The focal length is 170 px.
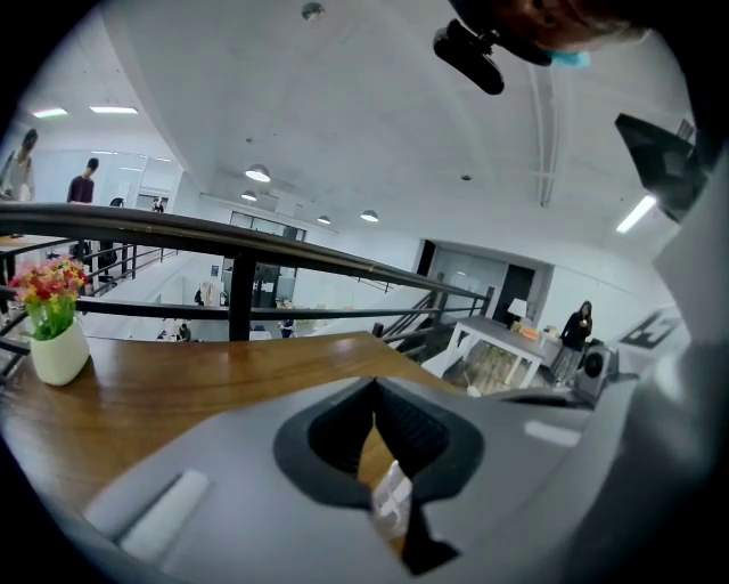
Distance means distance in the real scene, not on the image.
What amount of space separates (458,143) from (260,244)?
3.492m

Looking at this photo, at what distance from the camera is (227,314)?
0.382m

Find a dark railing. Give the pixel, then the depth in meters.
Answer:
(229, 234), 0.313 meters

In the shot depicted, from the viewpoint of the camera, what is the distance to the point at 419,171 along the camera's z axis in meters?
3.384

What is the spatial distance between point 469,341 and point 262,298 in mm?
7680

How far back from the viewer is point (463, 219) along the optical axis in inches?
150.74

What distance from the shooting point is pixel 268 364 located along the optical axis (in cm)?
35.2

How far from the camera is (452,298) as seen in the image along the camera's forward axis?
4.742 m

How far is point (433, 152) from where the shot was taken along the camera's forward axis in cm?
261.6

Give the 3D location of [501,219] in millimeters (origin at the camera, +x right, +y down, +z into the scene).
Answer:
(3125, -1666, 3211)

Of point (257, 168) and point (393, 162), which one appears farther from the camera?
point (393, 162)

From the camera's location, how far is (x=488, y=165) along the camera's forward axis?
2.394 meters

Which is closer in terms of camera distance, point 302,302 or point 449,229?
point 449,229

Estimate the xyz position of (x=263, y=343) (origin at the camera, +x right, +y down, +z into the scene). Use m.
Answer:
(-0.281, 0.143, 0.415)

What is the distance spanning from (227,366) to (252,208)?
277.15 inches

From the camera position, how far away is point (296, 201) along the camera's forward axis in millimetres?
5597

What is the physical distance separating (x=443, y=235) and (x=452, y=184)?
4.313 ft
